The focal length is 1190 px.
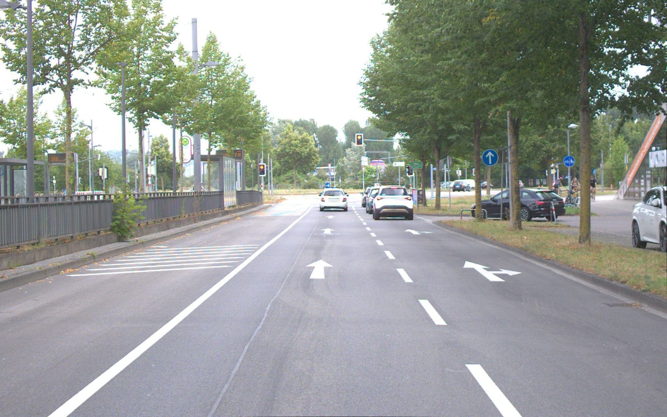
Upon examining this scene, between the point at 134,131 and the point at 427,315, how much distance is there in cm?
1937

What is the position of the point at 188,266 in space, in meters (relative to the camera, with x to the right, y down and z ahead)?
(-2.77, 1.19, 23.02)

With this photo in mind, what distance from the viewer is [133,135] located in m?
32.3

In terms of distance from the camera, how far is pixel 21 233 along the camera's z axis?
2052 cm

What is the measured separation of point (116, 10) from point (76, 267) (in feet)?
27.0

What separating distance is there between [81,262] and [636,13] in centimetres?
1464

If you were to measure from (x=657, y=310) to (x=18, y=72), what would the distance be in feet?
54.4

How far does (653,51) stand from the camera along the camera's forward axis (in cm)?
2636

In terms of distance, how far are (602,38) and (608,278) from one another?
455 inches

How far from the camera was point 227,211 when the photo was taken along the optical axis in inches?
2139

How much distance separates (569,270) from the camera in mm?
22226

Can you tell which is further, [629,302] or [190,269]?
[190,269]

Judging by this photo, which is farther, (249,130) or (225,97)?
(249,130)

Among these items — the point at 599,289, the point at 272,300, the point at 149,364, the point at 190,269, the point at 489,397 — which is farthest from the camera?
the point at 190,269

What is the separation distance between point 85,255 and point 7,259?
15.1 ft

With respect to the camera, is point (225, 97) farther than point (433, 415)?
Yes

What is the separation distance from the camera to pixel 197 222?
141ft

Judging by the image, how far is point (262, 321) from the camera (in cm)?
1352

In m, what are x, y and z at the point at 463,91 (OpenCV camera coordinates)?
(4.39, -3.73, 39.48)

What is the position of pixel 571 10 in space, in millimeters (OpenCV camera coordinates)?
(5558, -4439, 27514)

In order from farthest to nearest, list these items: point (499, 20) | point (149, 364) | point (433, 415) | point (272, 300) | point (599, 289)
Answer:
1. point (499, 20)
2. point (599, 289)
3. point (272, 300)
4. point (149, 364)
5. point (433, 415)

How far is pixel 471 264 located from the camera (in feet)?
77.4

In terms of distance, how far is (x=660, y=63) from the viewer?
26.7 metres
